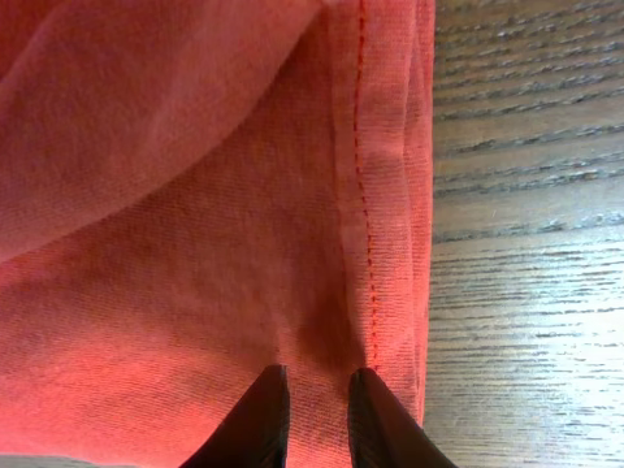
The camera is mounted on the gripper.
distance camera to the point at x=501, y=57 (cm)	7.5
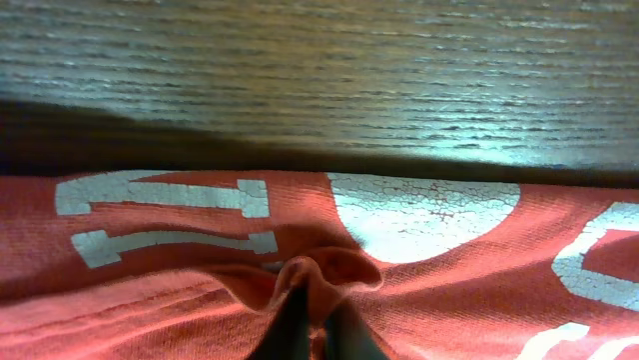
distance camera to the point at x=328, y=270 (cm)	8.4
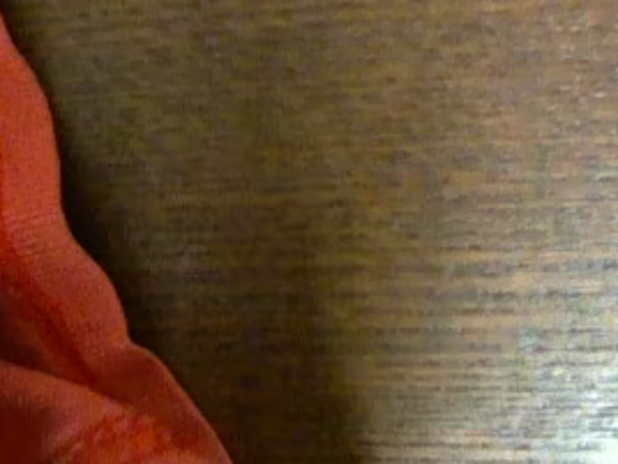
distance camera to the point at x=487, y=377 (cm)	9.3
